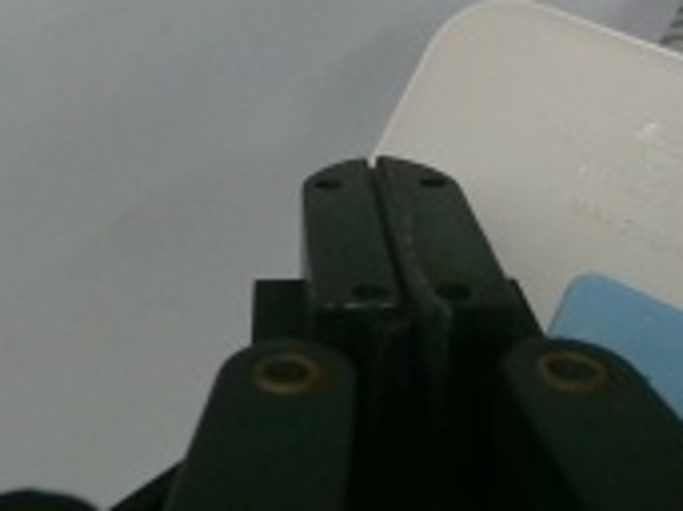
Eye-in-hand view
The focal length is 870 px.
What distance separates point x=461, y=157 from the camera? Measure in cm.
Answer: Approximately 12.0 cm.
How far does the camera sit from point x=101, y=81? Measure in cm.
Answer: Approximately 16.6 cm.
What depth would a depth sensor at the camera report for point x=541, y=497? Measure in cm.
Answer: Approximately 6.6 cm.
